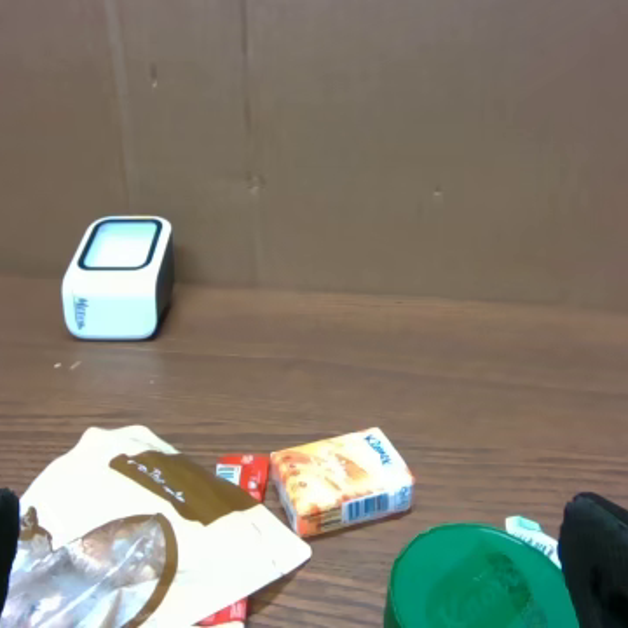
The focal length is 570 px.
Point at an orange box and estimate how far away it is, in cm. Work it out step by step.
Pixel: (341, 477)
Edges: (280, 496), (407, 465)
Size in pixels = √((407 − 280)² + (496 − 465)²) = 131 px
Actual size ≈ 7.8 cm
Distance from the camera = focal length × actual size ÷ size in pixels = 570 × 7.8 ÷ 131 = 33.9 cm
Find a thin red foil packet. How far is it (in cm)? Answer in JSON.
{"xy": [245, 468], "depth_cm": 36.6}
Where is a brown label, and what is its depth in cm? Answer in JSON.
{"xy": [204, 498], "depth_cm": 31.6}
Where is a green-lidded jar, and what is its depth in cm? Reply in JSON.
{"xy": [473, 581], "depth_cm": 19.7}
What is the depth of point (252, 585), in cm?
27.7
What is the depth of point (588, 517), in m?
0.087
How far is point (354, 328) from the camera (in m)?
0.555
